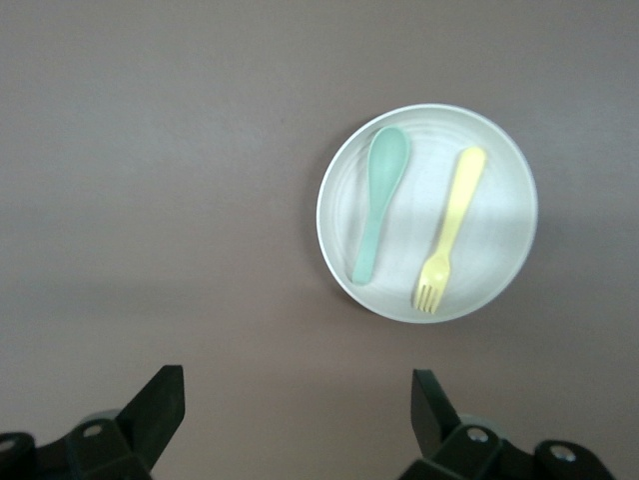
[INFO] fingertip move to the fork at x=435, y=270 (metres): right: 0.120; up: 0.018; forward: 0.216
[INFO] fingertips to the plate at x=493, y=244 (metres): 0.285
[INFO] wrist-cam fingertip alignment to the spoon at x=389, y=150 (metres): right: 0.071; up: 0.131
[INFO] the spoon along-axis offset from the jaw tips (metres): 0.202
